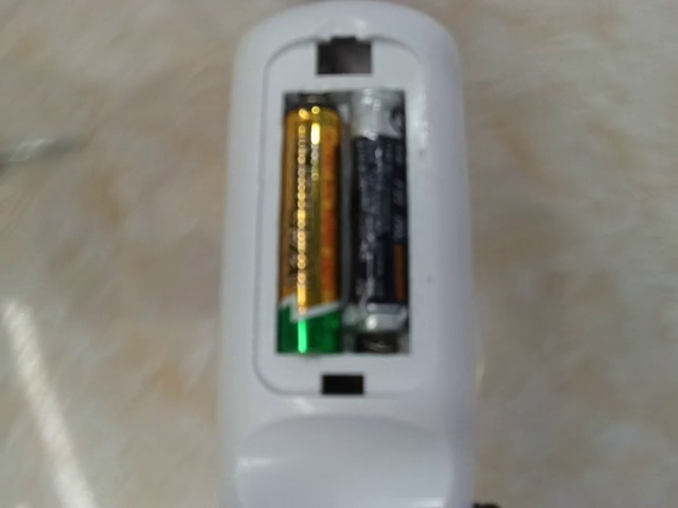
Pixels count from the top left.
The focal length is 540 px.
Prompt: What would the gold battery measure tip to tip in m?
Response: 0.043

Prompt: How far away does the gold battery sit from the point where this was shot in m?
Response: 0.083

